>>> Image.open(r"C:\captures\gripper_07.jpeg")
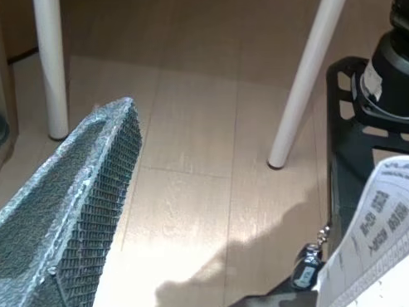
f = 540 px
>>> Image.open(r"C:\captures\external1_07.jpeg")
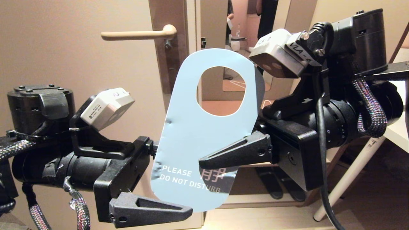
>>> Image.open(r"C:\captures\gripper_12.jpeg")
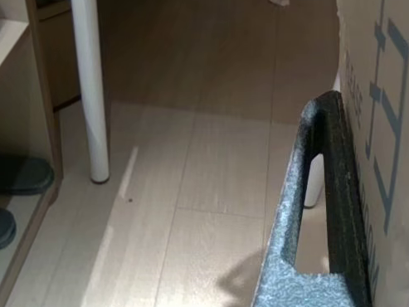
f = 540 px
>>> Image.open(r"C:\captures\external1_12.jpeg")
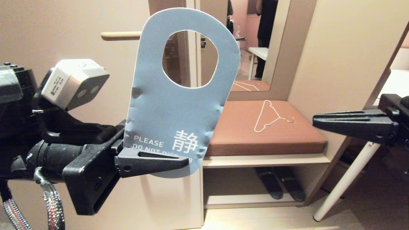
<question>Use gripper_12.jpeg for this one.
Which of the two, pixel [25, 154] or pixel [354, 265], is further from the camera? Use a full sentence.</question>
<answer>Between pixel [354, 265] and pixel [25, 154], the one that lies farther from the camera is pixel [25, 154].</answer>
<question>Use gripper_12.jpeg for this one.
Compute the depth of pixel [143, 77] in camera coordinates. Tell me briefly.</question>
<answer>Pixel [143, 77] has a depth from the camera of 58.0 inches.</answer>
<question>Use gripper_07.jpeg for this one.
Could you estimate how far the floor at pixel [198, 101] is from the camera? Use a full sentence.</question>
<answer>The distance between the camera and the floor at pixel [198, 101] comes out to 51.2 inches.</answer>
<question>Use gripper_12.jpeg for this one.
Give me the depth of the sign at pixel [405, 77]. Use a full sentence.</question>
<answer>From where the picture was taken, the sign at pixel [405, 77] is about 2.6 inches away.</answer>
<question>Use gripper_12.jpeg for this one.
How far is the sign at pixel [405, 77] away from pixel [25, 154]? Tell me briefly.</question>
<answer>The sign at pixel [405, 77] and pixel [25, 154] are 44.9 inches apart.</answer>
